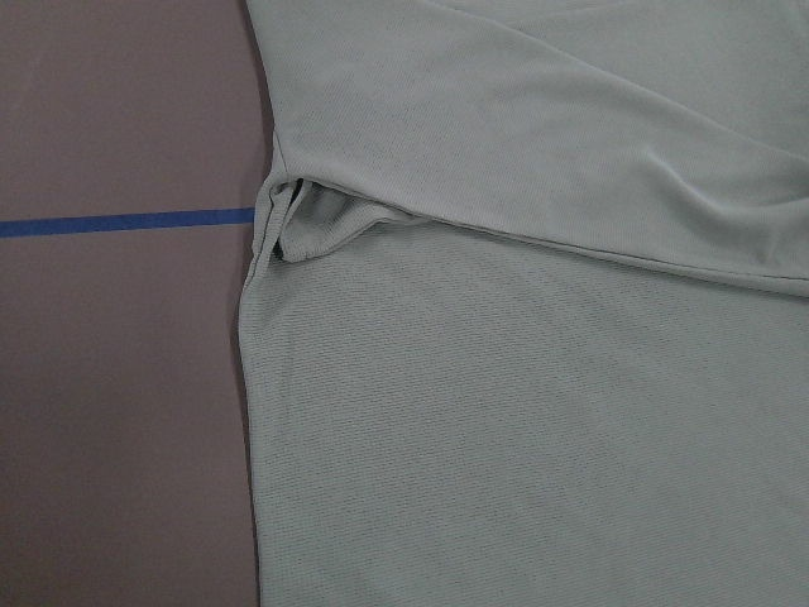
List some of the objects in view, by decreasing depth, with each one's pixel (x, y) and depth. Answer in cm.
- gray shirt: [523, 320], 38.0 cm
- blue tape strip: [245, 215], 36.6 cm

